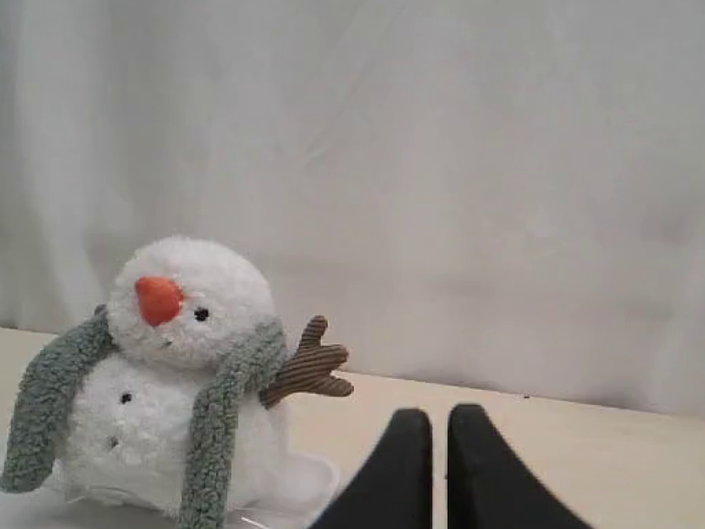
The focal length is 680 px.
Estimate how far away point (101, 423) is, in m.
0.419
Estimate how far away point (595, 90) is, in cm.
65.6
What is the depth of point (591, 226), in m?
0.697
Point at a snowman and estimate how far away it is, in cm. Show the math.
Position in the image: (156, 408)
Endpoints: (96, 499), (266, 280)
Span in the image = √((266 − 96)² + (499 − 280)²) = 277 px
Physical span ≈ 17.8 cm
Depth = focal length × physical span / span in the image = 680 × 17.8 / 277 = 43.7 cm
